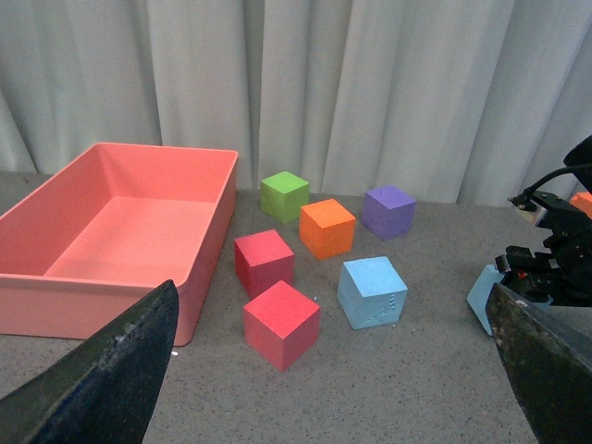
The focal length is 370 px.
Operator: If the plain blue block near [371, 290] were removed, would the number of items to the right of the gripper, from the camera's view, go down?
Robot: Yes.
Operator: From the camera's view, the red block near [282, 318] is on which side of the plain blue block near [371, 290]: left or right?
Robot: Left.
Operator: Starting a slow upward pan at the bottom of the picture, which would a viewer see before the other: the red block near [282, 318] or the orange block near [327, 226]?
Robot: The red block.
